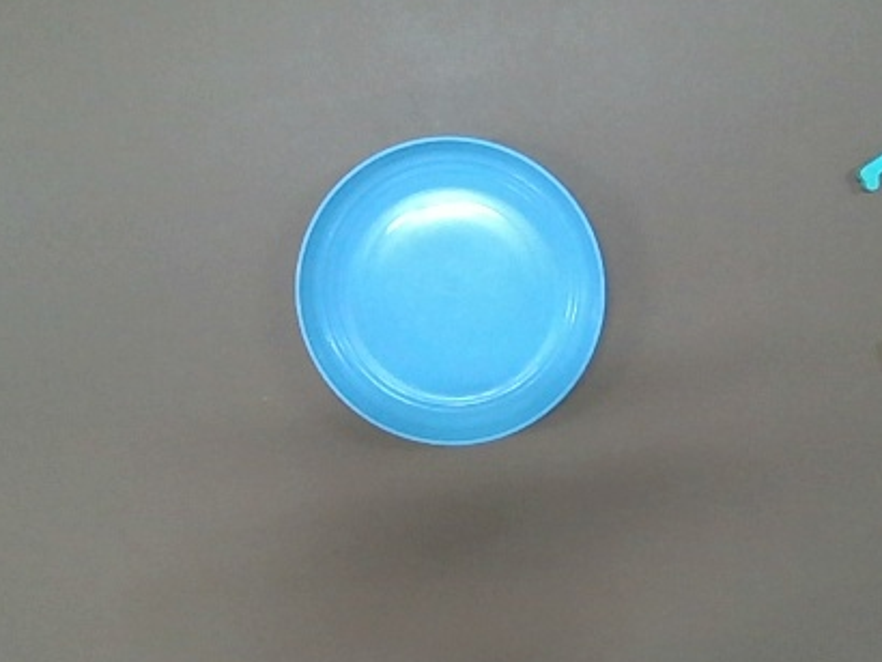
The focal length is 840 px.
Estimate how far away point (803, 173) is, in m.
0.54
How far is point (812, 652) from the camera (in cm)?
59.7
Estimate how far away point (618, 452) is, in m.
0.57
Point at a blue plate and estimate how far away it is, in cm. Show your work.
Location: (452, 284)
Opposite edges: (297, 291), (603, 291)
Apparent span = 603 - 297 = 306 px
Actual span ≈ 19.5 cm
Depth = focal length · actual span / apparent span = 840 · 19.5 / 306 = 53.5 cm
